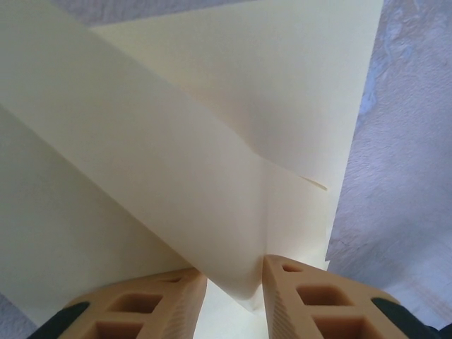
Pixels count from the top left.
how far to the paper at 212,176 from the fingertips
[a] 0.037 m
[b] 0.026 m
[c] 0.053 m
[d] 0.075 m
a
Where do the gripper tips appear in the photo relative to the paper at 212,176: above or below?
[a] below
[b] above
a
